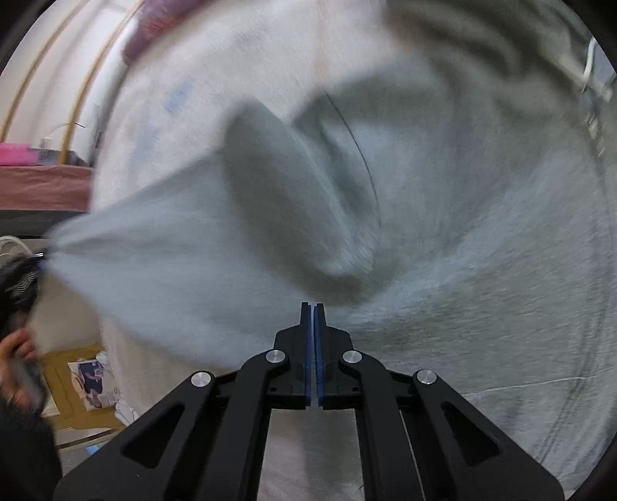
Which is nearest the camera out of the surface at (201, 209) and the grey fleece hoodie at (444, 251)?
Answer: the grey fleece hoodie at (444, 251)
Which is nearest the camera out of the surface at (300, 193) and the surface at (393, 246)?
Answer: the surface at (393, 246)
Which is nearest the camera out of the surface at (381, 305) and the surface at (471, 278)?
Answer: the surface at (471, 278)
